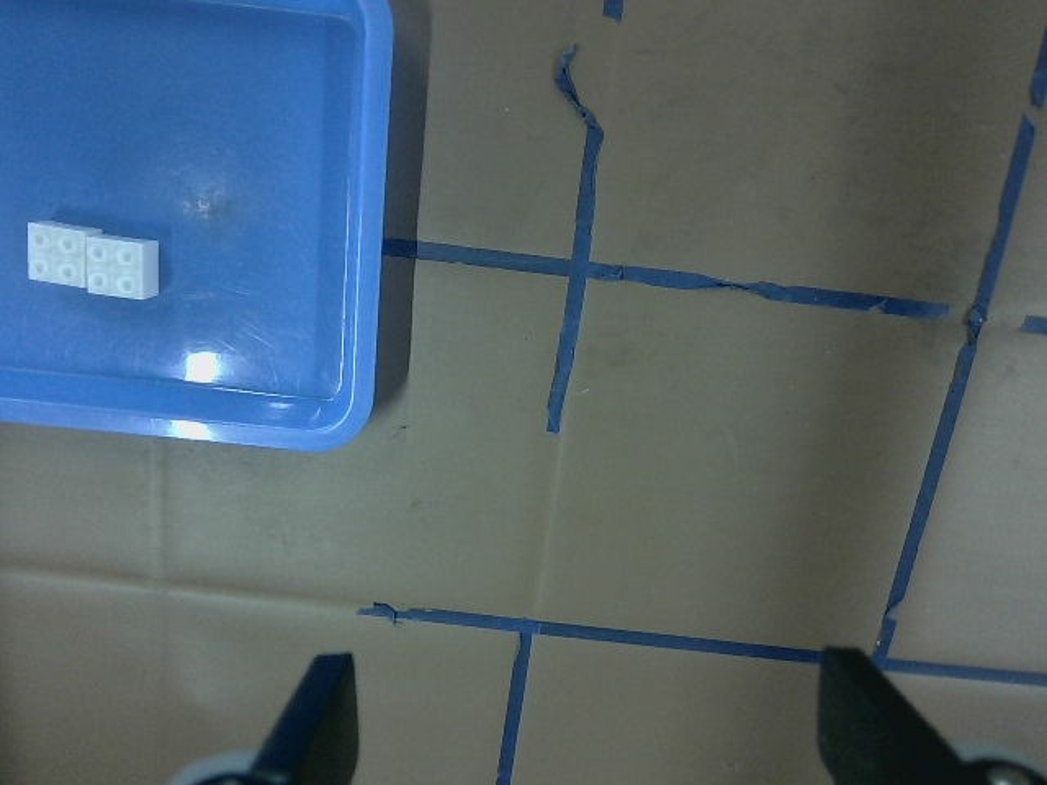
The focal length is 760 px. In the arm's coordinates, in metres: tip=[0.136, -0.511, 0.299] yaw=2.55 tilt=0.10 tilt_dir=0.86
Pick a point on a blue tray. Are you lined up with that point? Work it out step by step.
Blue tray: at (216, 130)
Going straight down, the gripper lands at: (552, 382)
Offset right in the picture: about -0.187 m
Offset up in the picture: about 0.150 m
Picture right, in the arm's axes = (cos(yaw), sin(yaw)) = (cos(2.55), sin(2.55)) = (-0.830, 0.558)
Picture up, in the arm's axes = (-sin(yaw), cos(yaw)) = (-0.558, -0.830)
Move = offset right * picture right + offset up * picture up = -0.187 * (-0.830, 0.558) + 0.150 * (-0.558, -0.830) = (0.072, -0.229) m
New position = tip + move = (0.136, -0.511) + (0.072, -0.229) = (0.208, -0.740) m
Distance to move = sqrt(0.072^2 + (-0.229)^2) = 0.240 m
Lined up (within 0.02 m)? 0.240 >= 0.02, so no
